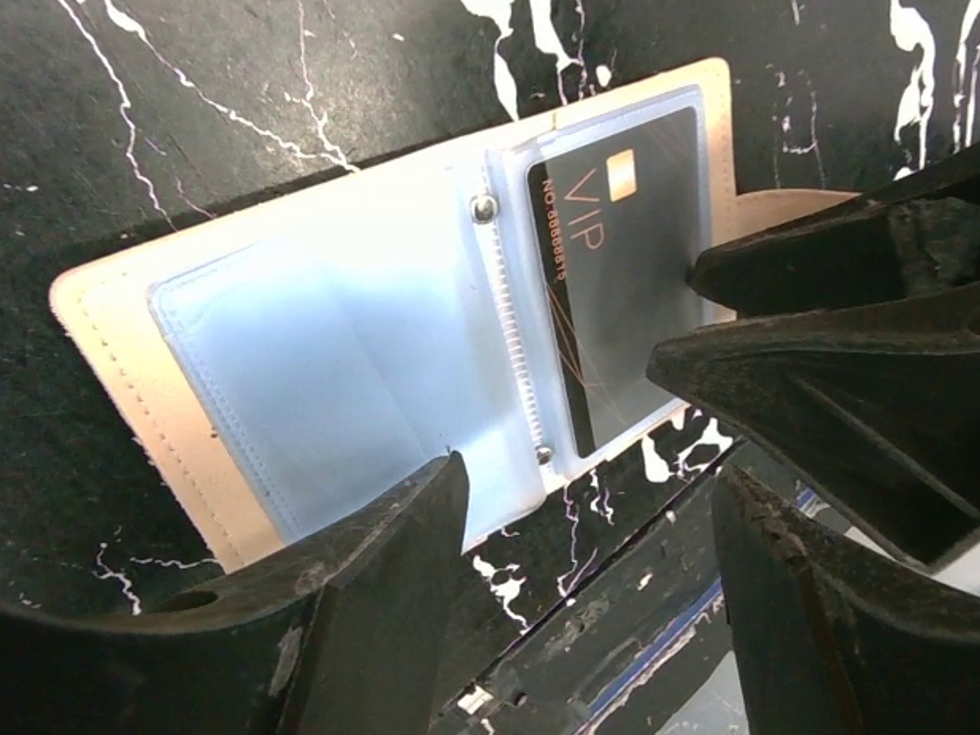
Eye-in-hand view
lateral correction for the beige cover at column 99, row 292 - left: 7.9 centimeters
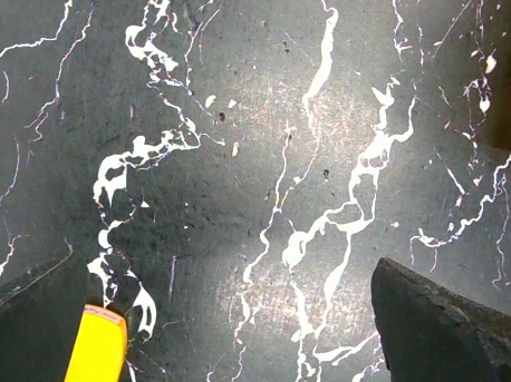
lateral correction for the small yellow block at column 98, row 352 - left: 6.6 centimeters
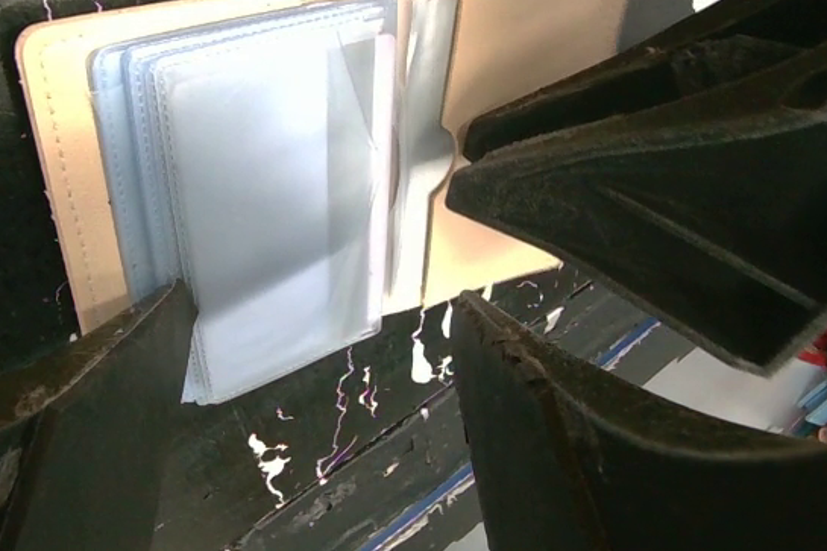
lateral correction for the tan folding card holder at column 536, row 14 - right: 5.8 centimeters
